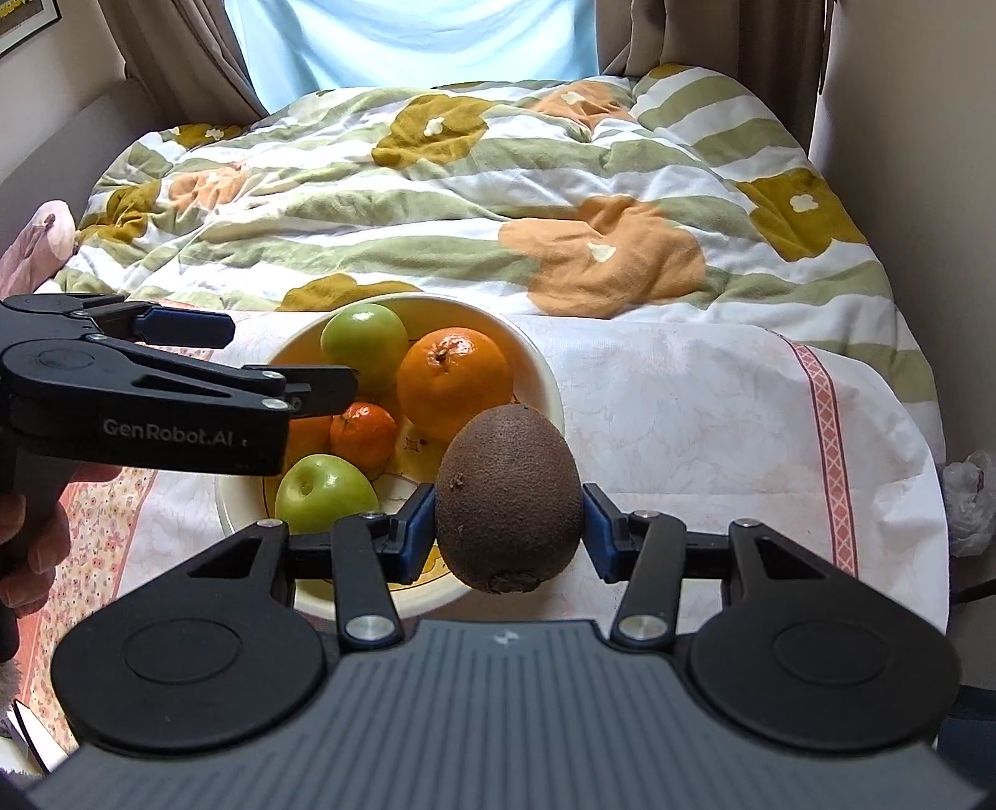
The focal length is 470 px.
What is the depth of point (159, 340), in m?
0.176
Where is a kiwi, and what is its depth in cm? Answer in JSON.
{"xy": [510, 516], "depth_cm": 11.3}
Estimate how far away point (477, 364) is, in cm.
22.8
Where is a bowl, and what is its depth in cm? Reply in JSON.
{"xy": [240, 496], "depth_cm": 22.9}
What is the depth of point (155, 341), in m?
0.174
